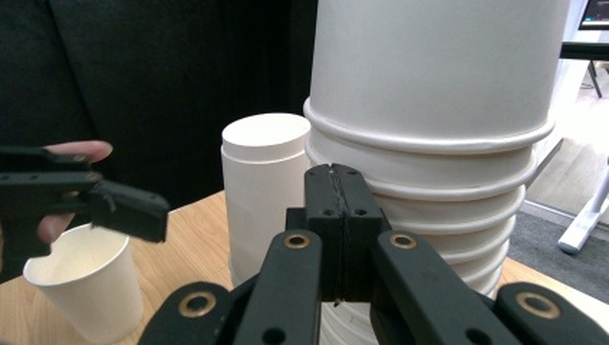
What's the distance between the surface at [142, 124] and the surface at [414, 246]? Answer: 123.9 cm
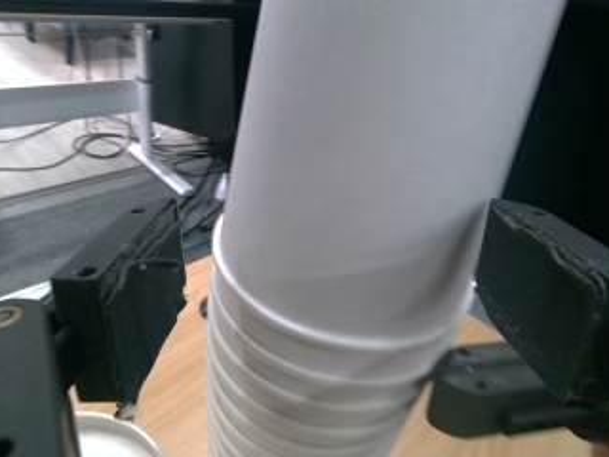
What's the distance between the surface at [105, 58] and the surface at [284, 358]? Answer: 347.7 cm
